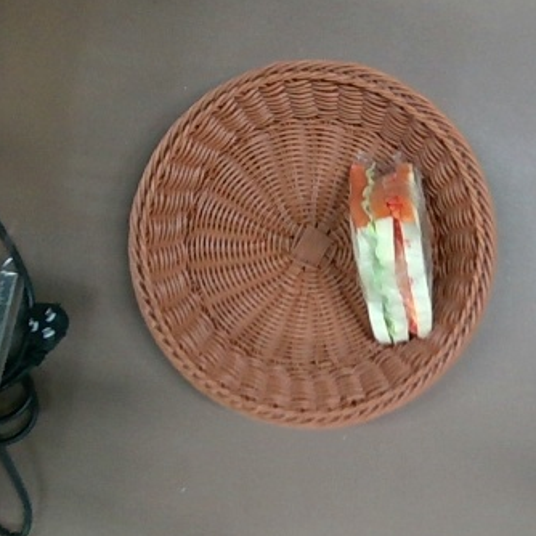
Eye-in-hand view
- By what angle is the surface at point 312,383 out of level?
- ~53 degrees
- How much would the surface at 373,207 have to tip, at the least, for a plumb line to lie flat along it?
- ~21 degrees
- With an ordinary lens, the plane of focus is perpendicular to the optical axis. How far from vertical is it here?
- ~84 degrees
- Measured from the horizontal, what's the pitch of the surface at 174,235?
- ~53 degrees
